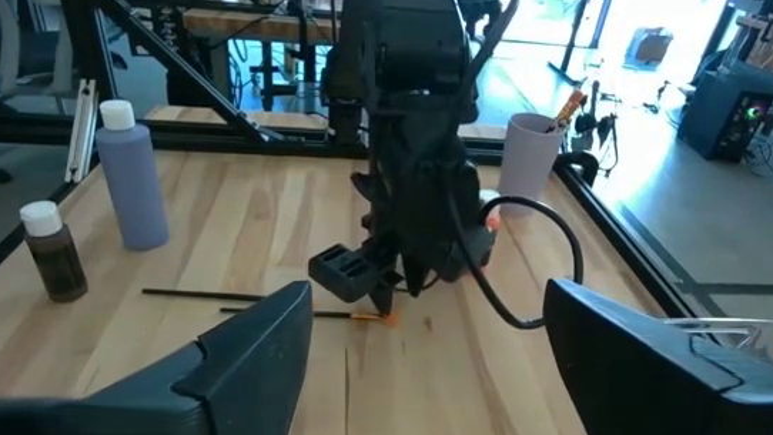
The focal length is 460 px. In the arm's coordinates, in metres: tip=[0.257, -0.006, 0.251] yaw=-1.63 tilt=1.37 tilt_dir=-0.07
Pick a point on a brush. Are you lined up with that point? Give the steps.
Brush: pixel (206, 295)
Spot straight below the gripper: below the image
Error right in the image ≈ -0.193 m
Error up in the image ≈ 0.276 m
Image right, in the arm's axes = (cos(yaw), sin(yaw)) = (cos(-1.63), sin(-1.63)) = (-0.059, -0.998)
Image up, in the arm's axes = (-sin(yaw), cos(yaw)) = (0.998, -0.059)
Move = error right * image right + error up * image up = -0.193 * (-0.059, -0.998) + 0.276 * (0.998, -0.059) = (0.287, 0.176) m
Goal = tip + move = (0.257, -0.006) + (0.287, 0.176) = (0.544, 0.170) m
Length of the move = sqrt(0.287^2 + 0.176^2) = 0.337 m
Lined up (within 0.02 m)? 0.337 >= 0.02, so no
